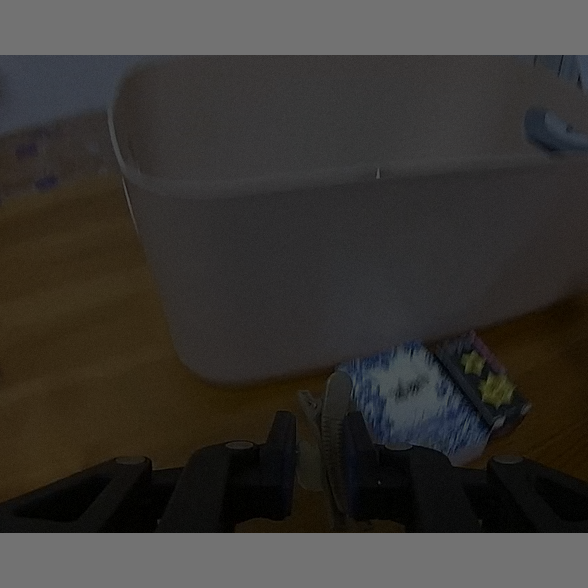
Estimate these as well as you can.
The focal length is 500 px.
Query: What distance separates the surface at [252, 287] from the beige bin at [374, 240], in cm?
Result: 5.1 cm
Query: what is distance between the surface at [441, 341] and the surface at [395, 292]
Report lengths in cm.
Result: 5.8 cm
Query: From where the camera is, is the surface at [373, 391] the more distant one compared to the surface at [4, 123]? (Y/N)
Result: N
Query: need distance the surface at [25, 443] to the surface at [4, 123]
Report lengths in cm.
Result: 47.2 cm
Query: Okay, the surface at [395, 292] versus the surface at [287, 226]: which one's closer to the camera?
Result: the surface at [287, 226]
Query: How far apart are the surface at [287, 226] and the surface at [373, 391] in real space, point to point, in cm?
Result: 8.8 cm
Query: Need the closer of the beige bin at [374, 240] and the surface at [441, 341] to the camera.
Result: the beige bin at [374, 240]
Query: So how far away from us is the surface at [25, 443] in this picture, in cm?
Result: 21.7 cm
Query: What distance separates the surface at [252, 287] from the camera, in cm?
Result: 19.5 cm
